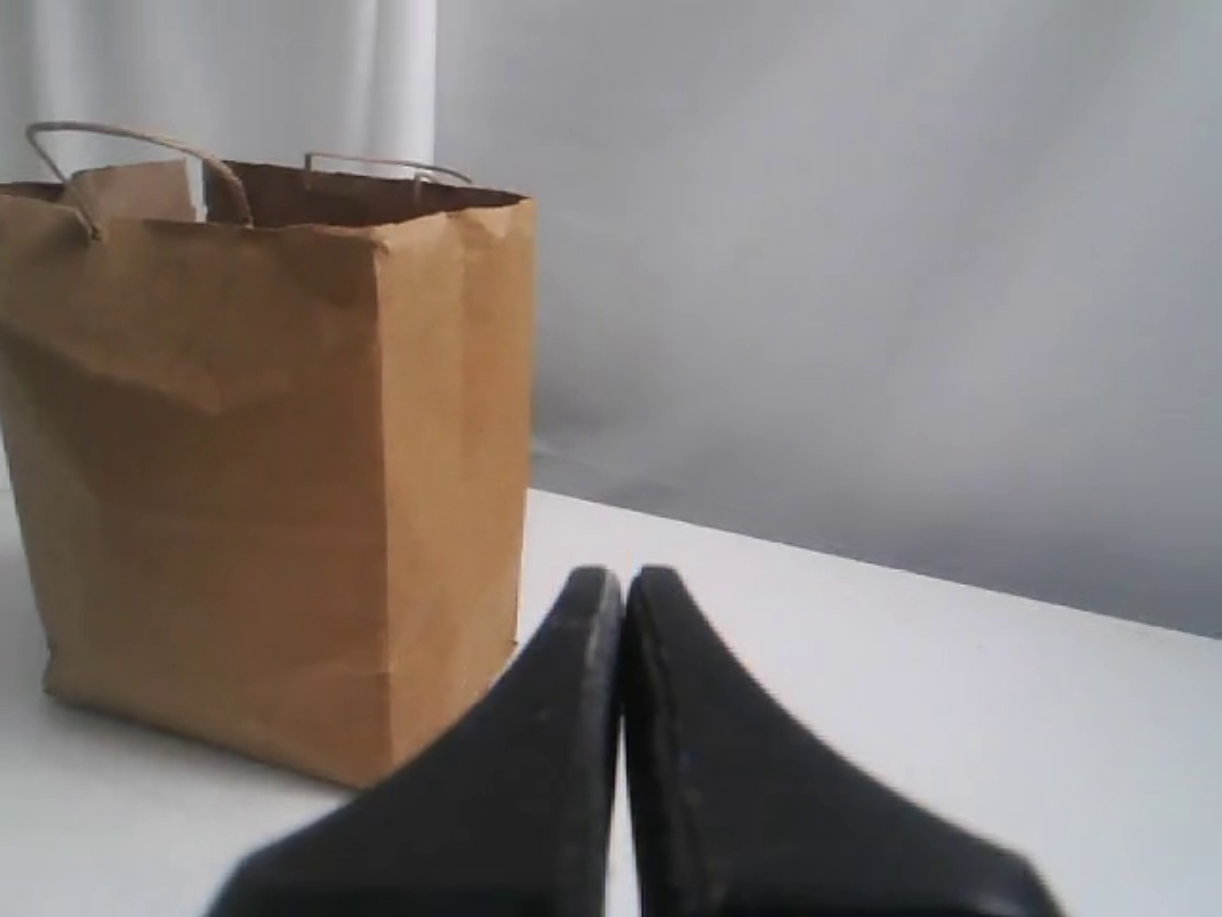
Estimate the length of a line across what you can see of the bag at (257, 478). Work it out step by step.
Actual size ≈ 31.7 cm
Edge pixels: (246, 753), (271, 165)
Size in the image = √((271 − 246)² + (753 − 165)²) = 589 px
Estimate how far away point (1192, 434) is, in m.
0.728
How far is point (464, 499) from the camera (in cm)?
47.9
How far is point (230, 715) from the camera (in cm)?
46.4
